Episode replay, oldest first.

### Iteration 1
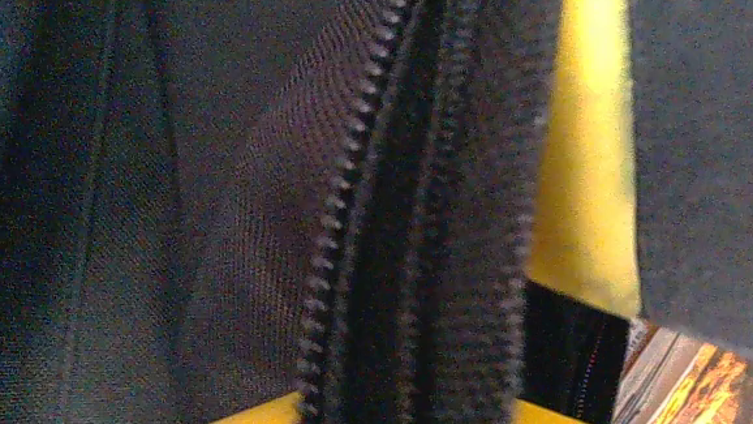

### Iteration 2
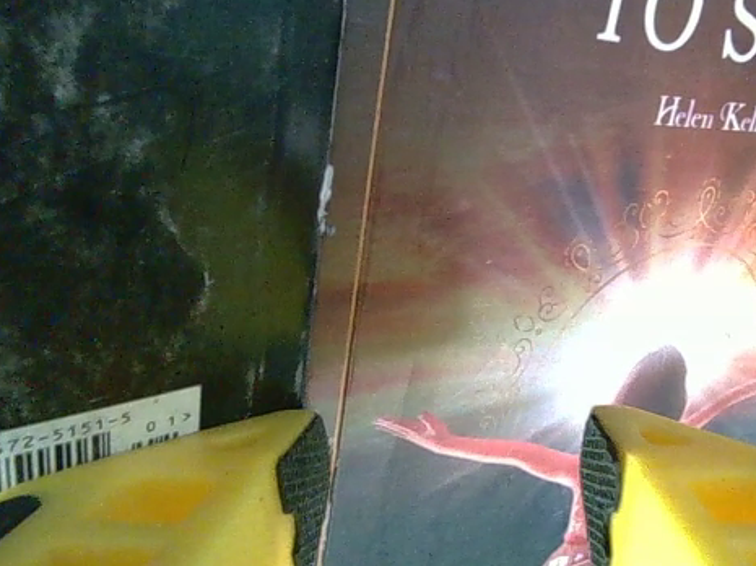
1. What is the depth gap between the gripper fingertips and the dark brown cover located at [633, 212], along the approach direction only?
2.5 cm.

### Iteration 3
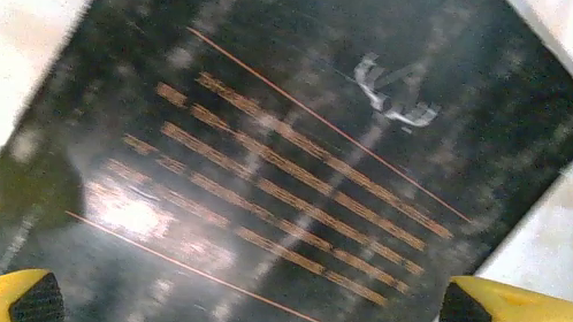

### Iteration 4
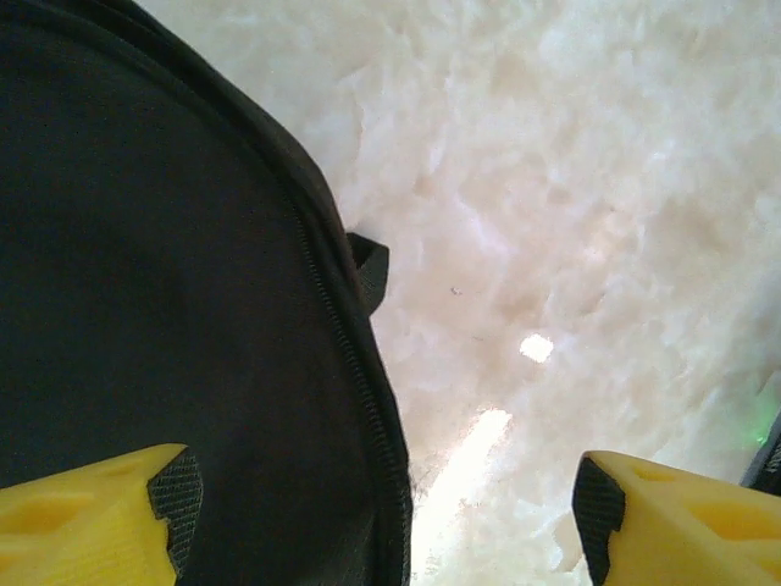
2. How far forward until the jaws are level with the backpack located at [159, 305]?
10.7 cm.
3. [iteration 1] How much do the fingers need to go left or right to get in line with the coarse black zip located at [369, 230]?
Left 0.4 cm.
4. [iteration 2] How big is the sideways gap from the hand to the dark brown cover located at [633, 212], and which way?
Right 3.0 cm.
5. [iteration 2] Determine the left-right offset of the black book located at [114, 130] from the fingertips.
Left 3.3 cm.
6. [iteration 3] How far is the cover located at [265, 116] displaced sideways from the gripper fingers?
Right 0.4 cm.
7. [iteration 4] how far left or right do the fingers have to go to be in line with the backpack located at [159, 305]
Left 9.5 cm.
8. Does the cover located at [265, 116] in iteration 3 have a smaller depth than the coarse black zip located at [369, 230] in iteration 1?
Nope.
